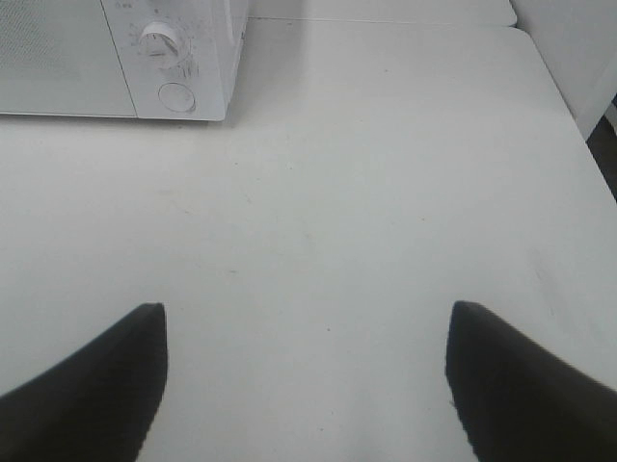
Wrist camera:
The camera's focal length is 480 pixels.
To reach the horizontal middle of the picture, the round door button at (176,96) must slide right.
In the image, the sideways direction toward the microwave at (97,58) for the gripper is left.
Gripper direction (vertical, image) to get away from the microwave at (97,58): down.
